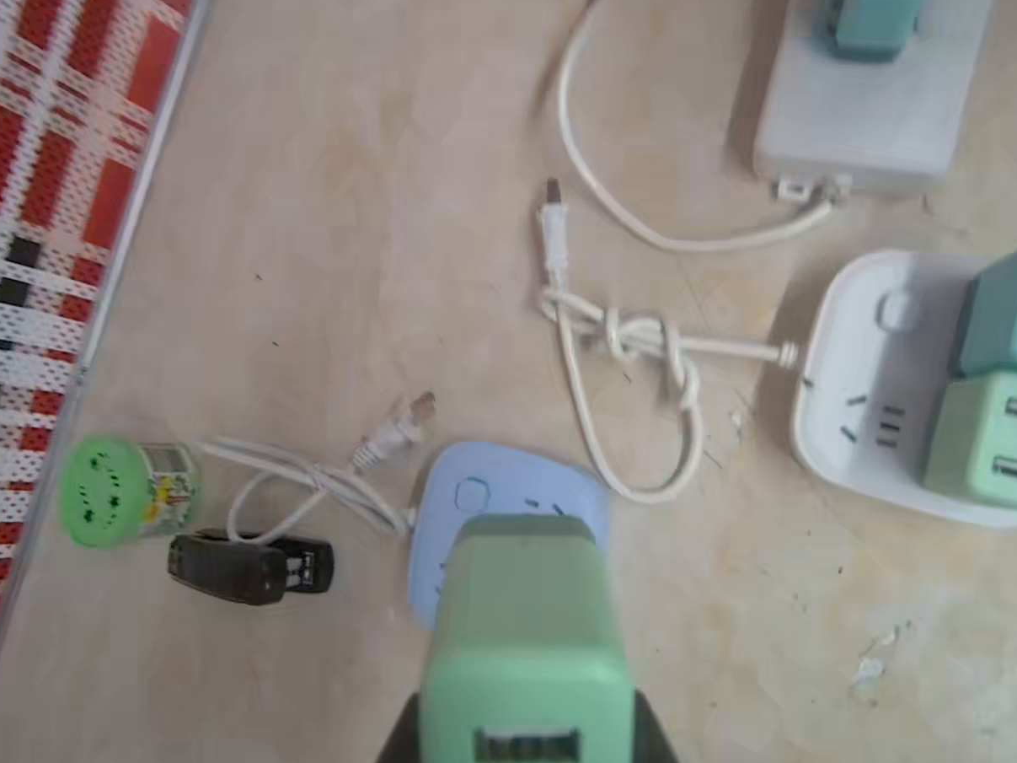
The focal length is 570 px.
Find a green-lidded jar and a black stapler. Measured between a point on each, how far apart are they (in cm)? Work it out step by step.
Green-lidded jar: pixel (117, 494), depth ≈ 35.7 cm
Black stapler: pixel (248, 567), depth ≈ 32.0 cm
Difference in the image plane ≈ 10.6 cm
Depth difference = 35.7 - 32.0 = 3.7 cm
Distance = √(difference in the image plane² + depth difference²) = √(10.6² + 3.7²) = 11.2 cm
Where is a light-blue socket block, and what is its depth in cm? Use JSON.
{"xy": [494, 489], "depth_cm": 29.3}
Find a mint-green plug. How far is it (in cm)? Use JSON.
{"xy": [525, 690], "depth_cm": 6.6}
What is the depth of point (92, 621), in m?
0.425
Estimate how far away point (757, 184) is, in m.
0.290
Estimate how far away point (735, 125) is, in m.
0.297
